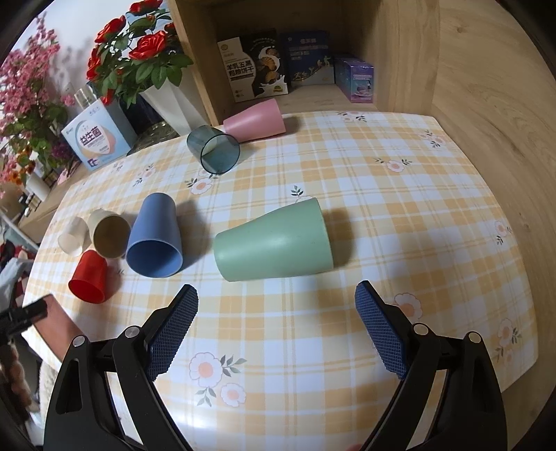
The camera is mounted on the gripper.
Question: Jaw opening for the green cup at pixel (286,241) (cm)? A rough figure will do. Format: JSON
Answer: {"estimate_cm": 6}

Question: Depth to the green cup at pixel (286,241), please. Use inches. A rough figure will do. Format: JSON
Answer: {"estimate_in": 7}

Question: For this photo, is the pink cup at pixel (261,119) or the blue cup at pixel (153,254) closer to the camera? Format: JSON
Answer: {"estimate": "blue cup"}

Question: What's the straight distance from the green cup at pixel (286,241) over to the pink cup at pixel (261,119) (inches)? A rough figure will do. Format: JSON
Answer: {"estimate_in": 10}

